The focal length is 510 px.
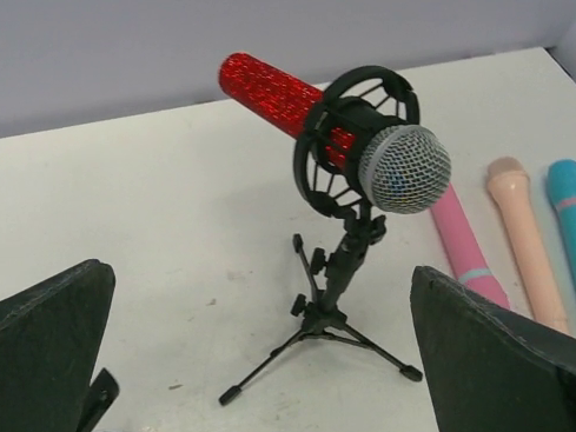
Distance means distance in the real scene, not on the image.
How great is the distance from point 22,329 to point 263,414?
41.6 centimetres

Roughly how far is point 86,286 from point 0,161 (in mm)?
551

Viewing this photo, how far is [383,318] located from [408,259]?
0.08 meters

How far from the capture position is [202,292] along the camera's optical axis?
0.54 m

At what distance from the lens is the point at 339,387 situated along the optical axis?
503 mm

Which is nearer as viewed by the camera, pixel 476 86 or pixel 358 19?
pixel 358 19

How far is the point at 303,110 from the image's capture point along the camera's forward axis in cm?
35.7

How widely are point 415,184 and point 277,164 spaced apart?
0.38 m

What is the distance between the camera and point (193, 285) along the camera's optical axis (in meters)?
0.54

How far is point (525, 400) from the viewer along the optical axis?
81mm

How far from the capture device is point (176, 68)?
0.64 m

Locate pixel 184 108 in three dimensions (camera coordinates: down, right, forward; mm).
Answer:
(-143, -138, 677)

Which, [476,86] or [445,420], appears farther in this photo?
[476,86]

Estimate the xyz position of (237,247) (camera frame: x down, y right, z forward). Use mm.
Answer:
(36, -57, 573)

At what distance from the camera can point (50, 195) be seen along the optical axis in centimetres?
57.6

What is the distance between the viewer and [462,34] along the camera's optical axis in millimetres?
774

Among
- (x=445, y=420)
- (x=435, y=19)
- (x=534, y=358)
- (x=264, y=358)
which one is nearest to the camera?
(x=534, y=358)

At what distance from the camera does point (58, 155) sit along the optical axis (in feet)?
1.99

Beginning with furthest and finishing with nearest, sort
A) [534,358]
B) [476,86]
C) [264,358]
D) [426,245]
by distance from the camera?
[476,86]
[426,245]
[264,358]
[534,358]

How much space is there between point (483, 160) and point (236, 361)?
43.0cm

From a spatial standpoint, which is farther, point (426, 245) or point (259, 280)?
point (426, 245)

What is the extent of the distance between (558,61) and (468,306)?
3.065 feet

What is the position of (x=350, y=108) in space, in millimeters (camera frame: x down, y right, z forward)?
(-65, 38, 312)
